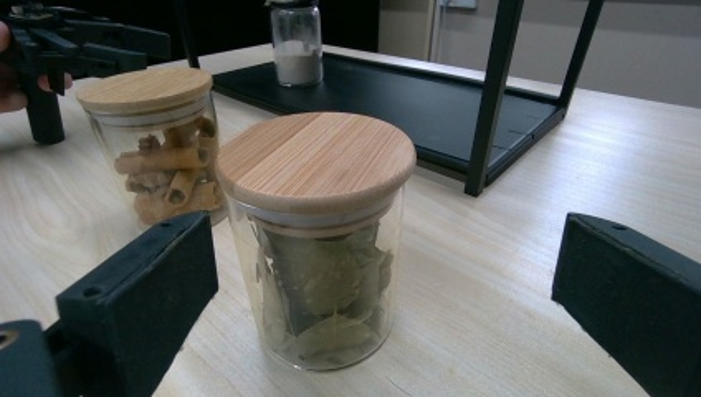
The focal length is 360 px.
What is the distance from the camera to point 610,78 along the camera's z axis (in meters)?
1.36

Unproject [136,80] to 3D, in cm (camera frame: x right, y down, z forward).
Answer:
(-11.8, -6.6, 19.7)

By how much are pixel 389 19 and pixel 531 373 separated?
85.32 inches

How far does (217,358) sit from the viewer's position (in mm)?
148

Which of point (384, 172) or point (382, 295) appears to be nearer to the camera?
point (384, 172)

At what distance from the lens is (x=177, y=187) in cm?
19.7

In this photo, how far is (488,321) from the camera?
0.16 m

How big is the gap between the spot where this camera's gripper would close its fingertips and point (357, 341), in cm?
5.3

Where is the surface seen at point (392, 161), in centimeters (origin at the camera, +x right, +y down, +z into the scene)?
(1.3, -1.2, 11.2)

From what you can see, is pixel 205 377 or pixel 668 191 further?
pixel 668 191

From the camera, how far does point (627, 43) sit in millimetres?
1279

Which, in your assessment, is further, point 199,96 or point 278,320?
point 199,96

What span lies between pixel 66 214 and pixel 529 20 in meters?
1.75

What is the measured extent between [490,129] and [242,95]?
0.31 meters

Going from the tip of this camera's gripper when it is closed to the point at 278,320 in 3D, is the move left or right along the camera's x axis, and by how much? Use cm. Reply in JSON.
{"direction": "left", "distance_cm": 3.4}

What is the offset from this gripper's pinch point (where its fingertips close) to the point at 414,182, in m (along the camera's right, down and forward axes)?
(0.038, -0.019, 0.153)

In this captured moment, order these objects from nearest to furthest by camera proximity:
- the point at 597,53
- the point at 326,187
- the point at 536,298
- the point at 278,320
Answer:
the point at 326,187, the point at 278,320, the point at 536,298, the point at 597,53

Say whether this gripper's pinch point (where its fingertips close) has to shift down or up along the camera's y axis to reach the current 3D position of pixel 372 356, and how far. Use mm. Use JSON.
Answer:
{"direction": "down", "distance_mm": 58}

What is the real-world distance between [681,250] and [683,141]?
0.20 metres

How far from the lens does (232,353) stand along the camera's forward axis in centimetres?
14.9

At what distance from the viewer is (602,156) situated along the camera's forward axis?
0.993 feet

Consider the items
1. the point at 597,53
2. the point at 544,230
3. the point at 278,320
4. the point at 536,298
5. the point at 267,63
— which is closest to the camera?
the point at 278,320

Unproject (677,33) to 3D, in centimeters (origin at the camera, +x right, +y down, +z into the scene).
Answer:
(106.8, -54.0, 117.2)

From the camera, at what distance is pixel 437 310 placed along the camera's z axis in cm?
16.6

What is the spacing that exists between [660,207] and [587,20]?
19.0cm

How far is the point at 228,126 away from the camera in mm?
374

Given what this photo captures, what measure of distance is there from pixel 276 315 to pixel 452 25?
6.474 ft
